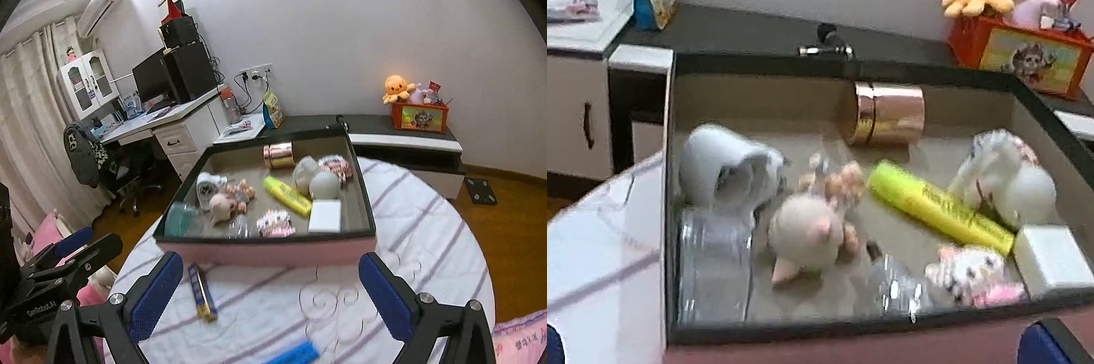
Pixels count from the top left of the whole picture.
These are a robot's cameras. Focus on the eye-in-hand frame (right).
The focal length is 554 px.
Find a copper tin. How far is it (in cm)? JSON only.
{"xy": [885, 110], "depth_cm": 38.3}
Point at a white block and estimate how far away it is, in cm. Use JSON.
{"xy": [1055, 258], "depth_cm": 29.6}
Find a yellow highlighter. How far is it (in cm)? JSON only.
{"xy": [939, 202], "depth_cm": 33.8}
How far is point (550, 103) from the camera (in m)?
1.162
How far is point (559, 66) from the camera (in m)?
1.102
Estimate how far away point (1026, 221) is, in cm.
32.5
